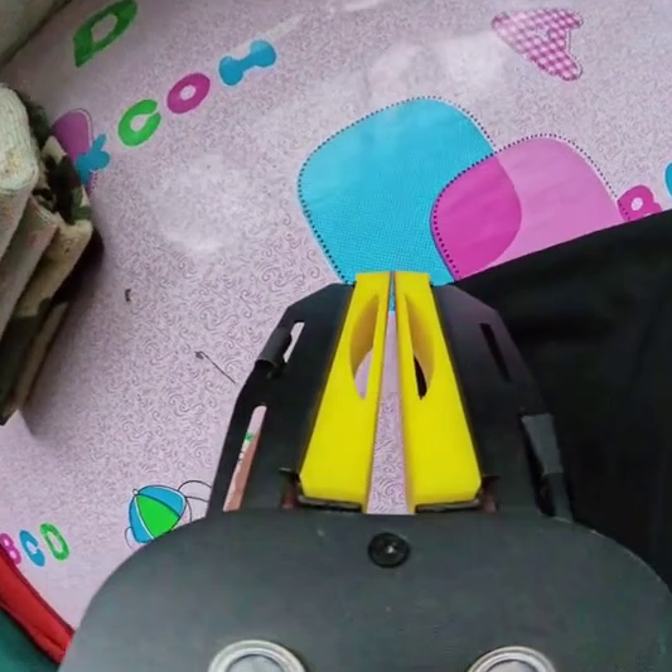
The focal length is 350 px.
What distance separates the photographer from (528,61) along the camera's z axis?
0.175 meters

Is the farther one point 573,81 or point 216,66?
point 216,66

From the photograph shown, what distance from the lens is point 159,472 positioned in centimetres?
21.8

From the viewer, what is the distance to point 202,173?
0.689ft

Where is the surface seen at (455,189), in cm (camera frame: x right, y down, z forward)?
(6.9, -8.5, 18.8)

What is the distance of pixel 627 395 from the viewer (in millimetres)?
171

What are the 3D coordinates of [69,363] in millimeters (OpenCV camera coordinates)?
(-200, 27, 229)

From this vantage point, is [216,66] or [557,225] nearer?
[557,225]

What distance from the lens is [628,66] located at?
162 mm

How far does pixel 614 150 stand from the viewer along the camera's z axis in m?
0.170

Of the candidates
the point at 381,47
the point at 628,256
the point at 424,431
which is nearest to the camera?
the point at 424,431

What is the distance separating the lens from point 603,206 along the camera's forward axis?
17.4cm

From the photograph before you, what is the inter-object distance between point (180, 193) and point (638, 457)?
0.347 metres

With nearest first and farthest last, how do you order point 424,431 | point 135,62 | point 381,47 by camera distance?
point 424,431 → point 381,47 → point 135,62

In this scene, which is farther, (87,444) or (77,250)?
(87,444)

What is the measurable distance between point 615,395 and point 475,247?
0.417 ft

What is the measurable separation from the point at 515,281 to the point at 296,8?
259 mm

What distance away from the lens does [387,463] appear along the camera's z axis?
0.198m

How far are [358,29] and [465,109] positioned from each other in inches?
3.99

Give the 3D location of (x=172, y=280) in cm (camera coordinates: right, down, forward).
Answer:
(-10.5, -3.3, 21.4)

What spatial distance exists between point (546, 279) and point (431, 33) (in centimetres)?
19.0

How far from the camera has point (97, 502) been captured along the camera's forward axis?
229mm

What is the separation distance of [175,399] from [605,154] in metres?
0.325
